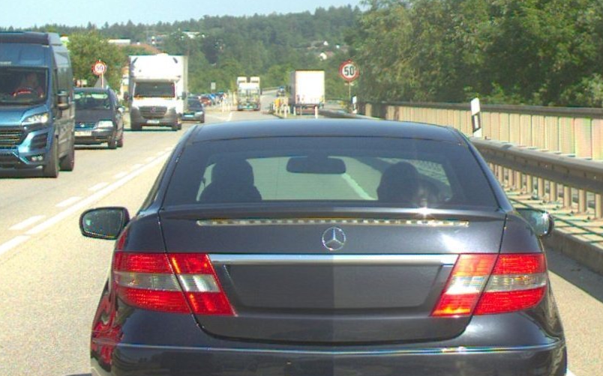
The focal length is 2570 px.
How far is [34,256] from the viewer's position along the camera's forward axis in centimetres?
2322

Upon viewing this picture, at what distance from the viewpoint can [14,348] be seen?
591 inches

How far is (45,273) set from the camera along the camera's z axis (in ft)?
69.2

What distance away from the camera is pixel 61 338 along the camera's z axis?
15519mm

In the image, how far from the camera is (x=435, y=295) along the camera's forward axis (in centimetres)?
815

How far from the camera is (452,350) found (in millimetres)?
8220

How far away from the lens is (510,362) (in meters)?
8.17

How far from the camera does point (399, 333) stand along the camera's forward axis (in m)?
8.03

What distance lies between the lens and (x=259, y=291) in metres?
8.24

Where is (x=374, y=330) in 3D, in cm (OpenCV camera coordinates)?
(24, 46, 832)

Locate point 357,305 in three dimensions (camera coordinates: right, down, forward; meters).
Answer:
(0.18, 0.37, 8.19)
